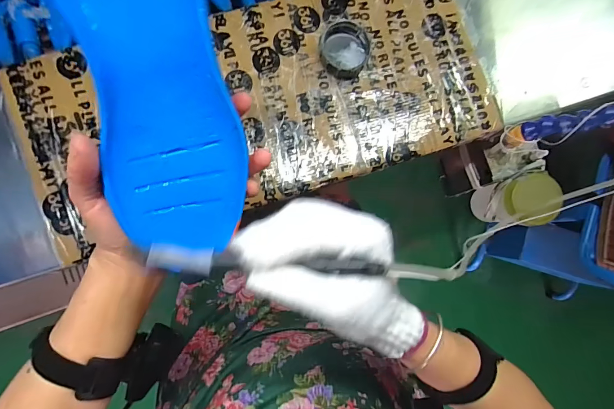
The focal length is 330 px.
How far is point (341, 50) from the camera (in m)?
0.403
